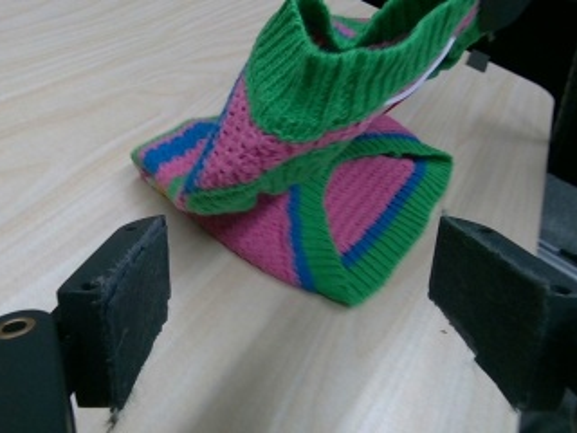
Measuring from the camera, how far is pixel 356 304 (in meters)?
0.179

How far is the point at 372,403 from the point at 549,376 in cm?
9.6

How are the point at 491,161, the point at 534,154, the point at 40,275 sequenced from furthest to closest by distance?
the point at 534,154 > the point at 491,161 > the point at 40,275

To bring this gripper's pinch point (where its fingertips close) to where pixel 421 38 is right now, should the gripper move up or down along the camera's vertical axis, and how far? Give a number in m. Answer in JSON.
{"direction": "up", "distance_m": 0.058}

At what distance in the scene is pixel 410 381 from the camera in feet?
0.534

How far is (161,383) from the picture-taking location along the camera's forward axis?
13.6 centimetres

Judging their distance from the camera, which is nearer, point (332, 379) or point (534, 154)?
point (332, 379)

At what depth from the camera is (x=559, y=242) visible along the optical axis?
134.3 cm

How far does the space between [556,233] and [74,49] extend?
1.538 metres

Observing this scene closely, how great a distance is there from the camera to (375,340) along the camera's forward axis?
0.171 meters

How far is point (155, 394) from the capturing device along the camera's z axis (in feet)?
0.436

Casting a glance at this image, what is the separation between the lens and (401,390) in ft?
0.522

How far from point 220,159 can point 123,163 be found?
3.19 inches

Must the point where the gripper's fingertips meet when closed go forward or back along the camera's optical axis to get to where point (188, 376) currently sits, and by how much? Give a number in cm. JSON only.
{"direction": "forward", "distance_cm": 2.6}

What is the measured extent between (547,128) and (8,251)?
1.345ft

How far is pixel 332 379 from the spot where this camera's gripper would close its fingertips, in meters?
0.070

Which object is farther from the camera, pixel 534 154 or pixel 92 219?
pixel 534 154

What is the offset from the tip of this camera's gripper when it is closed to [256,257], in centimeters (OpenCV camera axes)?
(-1.8, 1.1, 6.4)

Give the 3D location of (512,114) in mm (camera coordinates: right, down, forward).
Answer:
(201, -91, 360)

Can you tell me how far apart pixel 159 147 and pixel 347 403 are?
14.0 centimetres

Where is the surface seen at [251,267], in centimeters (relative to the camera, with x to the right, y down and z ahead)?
(-1.7, 2.3, 17.7)

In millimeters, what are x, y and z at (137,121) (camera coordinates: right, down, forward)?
(-87, -54, 220)

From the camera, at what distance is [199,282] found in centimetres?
16.5

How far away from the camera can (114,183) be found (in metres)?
0.187

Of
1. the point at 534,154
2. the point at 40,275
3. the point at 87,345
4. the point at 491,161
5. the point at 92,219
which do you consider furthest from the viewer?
the point at 534,154

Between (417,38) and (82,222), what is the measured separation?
14.9cm
